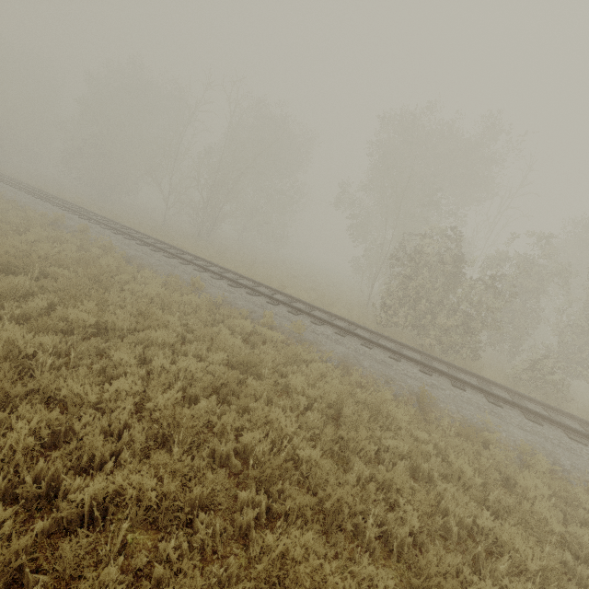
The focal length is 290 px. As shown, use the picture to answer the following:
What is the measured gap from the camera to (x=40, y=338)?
5094mm

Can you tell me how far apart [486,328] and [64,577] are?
1480 cm

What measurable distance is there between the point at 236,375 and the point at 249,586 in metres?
3.41

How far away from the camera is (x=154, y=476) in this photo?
335cm

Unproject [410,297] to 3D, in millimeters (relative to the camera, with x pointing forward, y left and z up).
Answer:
(14062, -5559, -154)

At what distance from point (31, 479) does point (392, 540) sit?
14.4 feet

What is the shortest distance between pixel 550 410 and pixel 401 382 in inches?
217

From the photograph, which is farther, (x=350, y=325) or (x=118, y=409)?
(x=350, y=325)

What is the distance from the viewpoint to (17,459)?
3143 millimetres

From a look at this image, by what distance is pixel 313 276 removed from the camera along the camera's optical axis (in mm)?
27203

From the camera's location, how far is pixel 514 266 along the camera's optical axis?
17453 mm

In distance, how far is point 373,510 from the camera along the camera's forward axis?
12.6ft

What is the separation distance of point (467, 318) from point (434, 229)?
4.55 meters

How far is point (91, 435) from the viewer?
136 inches

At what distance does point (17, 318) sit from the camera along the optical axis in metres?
6.03

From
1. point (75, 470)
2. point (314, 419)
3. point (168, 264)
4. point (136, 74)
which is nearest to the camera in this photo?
point (75, 470)

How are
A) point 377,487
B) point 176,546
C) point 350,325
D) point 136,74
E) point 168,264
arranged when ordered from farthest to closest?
point 136,74, point 168,264, point 350,325, point 377,487, point 176,546

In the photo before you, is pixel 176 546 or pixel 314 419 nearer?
pixel 176 546

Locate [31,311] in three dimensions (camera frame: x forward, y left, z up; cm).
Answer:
(615, 549, -36)

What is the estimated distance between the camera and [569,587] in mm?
3918

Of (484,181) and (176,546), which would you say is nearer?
(176,546)

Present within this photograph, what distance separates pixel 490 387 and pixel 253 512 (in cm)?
959
